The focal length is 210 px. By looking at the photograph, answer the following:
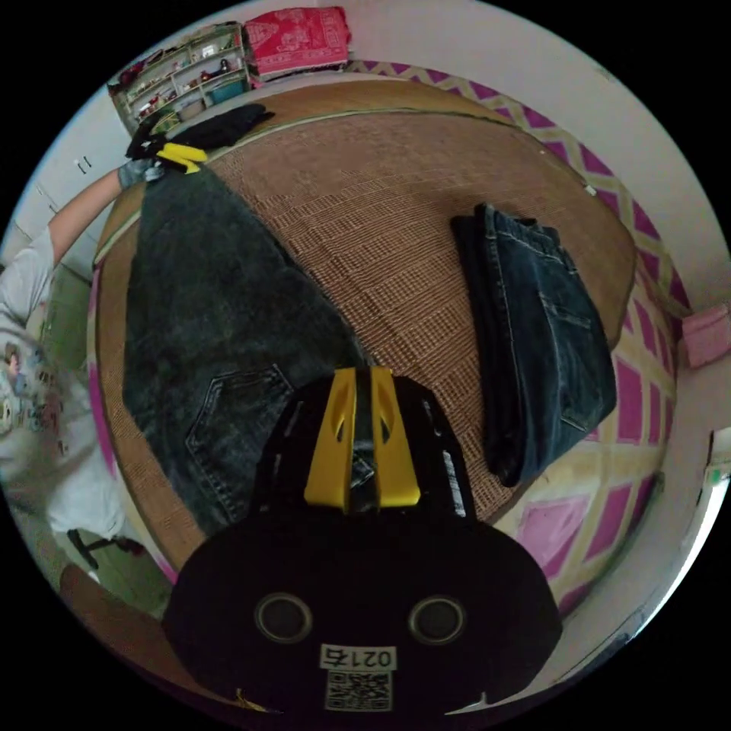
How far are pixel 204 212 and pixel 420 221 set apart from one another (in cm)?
42.0

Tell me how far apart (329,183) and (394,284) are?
264 millimetres

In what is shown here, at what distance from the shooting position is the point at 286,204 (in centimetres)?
29.6

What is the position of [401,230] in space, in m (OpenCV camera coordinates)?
(0.053, -0.222, 0.295)

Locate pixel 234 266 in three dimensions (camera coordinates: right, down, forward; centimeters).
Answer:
(-19.1, -15.1, 25.3)

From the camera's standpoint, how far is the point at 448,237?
11.71 inches

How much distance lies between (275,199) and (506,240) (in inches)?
15.59

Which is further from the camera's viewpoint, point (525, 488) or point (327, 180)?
point (327, 180)

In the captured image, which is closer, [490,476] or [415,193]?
[490,476]

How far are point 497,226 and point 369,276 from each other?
214 millimetres

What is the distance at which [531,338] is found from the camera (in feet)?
0.757

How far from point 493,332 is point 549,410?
0.412ft

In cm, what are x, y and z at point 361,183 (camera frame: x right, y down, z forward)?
(-1.2, -35.5, 31.6)

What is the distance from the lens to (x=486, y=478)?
23.4 centimetres

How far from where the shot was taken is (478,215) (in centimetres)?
25.9

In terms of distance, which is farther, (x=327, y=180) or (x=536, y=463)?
(x=327, y=180)

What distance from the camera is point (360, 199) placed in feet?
1.003

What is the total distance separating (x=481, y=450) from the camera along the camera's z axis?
0.240 meters

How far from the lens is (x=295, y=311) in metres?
0.239

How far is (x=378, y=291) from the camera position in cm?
27.1

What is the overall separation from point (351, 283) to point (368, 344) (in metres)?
0.088
